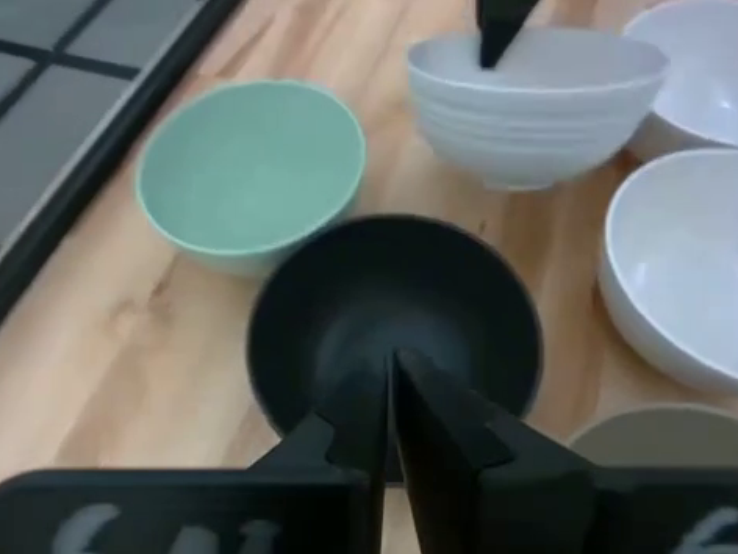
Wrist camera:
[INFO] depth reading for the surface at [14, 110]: 1.596m
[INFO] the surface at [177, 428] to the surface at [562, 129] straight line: 0.274m
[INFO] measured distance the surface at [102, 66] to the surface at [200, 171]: 1.698m
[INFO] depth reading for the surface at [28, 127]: 1.555m
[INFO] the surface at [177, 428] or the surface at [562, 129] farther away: the surface at [177, 428]
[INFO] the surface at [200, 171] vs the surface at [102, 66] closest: the surface at [200, 171]
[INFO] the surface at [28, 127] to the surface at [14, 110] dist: 0.113m
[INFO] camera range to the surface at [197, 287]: 0.355m
